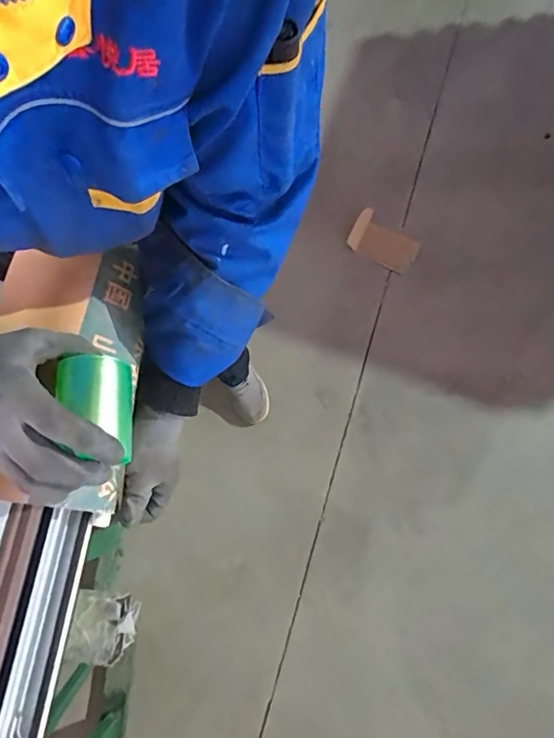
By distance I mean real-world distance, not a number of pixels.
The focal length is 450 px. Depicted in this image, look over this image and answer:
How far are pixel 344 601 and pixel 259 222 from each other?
1.11m

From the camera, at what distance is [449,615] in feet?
4.02

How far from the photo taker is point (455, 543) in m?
1.22

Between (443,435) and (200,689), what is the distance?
965mm

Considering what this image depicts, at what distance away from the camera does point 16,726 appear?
14.65 inches

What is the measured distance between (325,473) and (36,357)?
40.64 inches

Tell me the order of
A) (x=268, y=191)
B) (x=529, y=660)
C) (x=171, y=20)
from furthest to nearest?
1. (x=529, y=660)
2. (x=268, y=191)
3. (x=171, y=20)

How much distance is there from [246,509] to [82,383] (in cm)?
98.2

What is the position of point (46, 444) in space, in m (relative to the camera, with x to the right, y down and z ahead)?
(-0.164, 0.054, 0.323)

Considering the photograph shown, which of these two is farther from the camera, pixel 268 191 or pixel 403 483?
pixel 403 483

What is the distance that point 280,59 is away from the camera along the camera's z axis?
26.1 cm

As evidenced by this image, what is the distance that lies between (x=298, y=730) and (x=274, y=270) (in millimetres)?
1254

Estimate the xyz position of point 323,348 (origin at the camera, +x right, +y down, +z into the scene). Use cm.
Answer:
(13.7, -6.0, 134.5)

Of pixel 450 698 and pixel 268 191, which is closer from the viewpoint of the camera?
pixel 268 191

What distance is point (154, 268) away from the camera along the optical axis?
0.43m

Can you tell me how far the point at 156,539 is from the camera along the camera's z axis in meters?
1.24

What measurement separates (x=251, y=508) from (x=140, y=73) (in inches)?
46.55

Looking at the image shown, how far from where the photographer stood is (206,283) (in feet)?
1.32

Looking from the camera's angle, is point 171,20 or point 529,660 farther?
point 529,660

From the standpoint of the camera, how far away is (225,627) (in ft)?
3.83

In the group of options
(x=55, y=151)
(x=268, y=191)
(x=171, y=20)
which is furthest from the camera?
(x=268, y=191)

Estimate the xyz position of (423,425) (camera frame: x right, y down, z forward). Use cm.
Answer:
(41.3, 15.8, 128.0)

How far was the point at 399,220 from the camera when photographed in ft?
5.28
